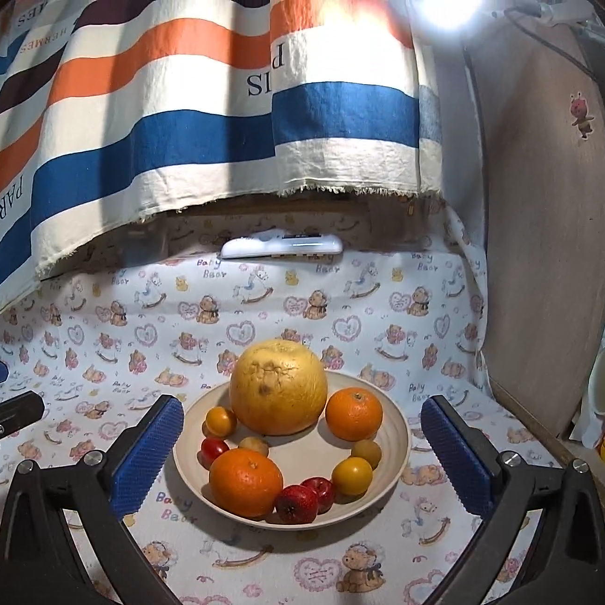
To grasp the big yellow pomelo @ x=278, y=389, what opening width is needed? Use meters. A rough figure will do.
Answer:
0.08
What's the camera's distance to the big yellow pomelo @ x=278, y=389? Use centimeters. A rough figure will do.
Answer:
21
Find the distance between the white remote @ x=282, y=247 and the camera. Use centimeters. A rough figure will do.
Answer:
31
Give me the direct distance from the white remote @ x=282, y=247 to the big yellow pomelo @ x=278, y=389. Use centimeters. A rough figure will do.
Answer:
16
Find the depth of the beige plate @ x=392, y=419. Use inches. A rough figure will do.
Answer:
9
